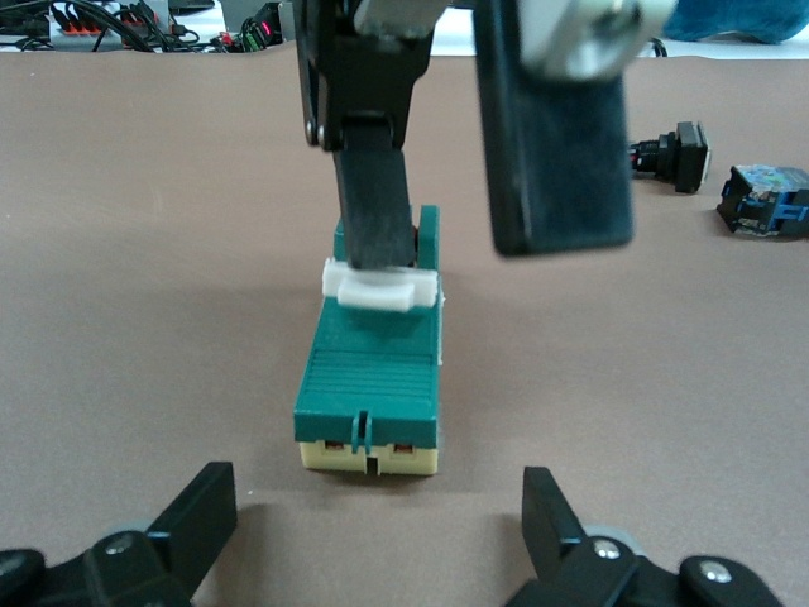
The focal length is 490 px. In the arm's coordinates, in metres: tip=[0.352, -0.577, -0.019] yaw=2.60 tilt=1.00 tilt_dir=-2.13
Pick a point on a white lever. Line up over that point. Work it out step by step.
White lever: pixel (381, 288)
Going straight down, the gripper lands at: (377, 494)
Gap right in the image ~ 0.001 m
Gap up in the image ~ 0.038 m
Image right, in the arm's axes = (cos(yaw), sin(yaw)) = (cos(2.60), sin(2.60)) = (-0.857, 0.516)
Image up, in the arm's axes = (-sin(yaw), cos(yaw)) = (-0.516, -0.857)
Move = gap right * image right + gap up * image up = 0.001 * (-0.857, 0.516) + 0.038 * (-0.516, -0.857) = (-0.020, -0.032) m
Target = tip + move = (0.352, -0.577) + (-0.020, -0.032) = (0.332, -0.609) m
Length of the move = sqrt((-0.020)**2 + (-0.032)**2) = 0.038 m
Lined up before the move (within 0.02 m)? 0.038 >= 0.02, so no
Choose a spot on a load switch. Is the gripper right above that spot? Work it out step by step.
Load switch: pixel (373, 367)
Going straight down, the gripper lands at: (377, 494)
Gap right in the image ~ -0.001 m
Gap up in the image ~ 0.021 m
Image right, in the arm's axes = (cos(yaw), sin(yaw)) = (cos(2.60), sin(2.60)) = (-0.857, 0.516)
Image up, in the arm's axes = (-sin(yaw), cos(yaw)) = (-0.516, -0.857)
Move = gap right * image right + gap up * image up = -0.001 * (-0.857, 0.516) + 0.021 * (-0.516, -0.857) = (-0.010, -0.019) m
Target = tip + move = (0.352, -0.577) + (-0.010, -0.019) = (0.342, -0.596) m
Length of the move = sqrt((-0.010)**2 + (-0.019)**2) = 0.021 m
Lined up (within 0.02 m)? 0.021 >= 0.02, so no
